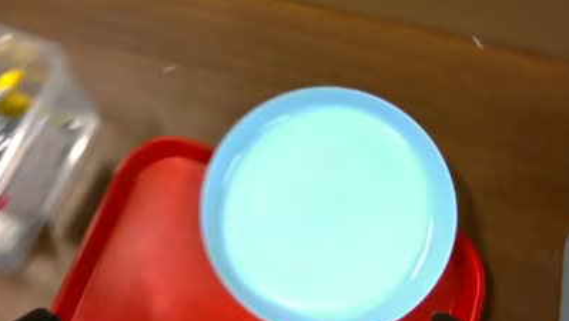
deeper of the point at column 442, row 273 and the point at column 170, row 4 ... the point at column 170, row 4
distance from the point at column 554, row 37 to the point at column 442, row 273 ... 0.221 metres
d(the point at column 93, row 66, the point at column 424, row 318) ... 0.373 metres
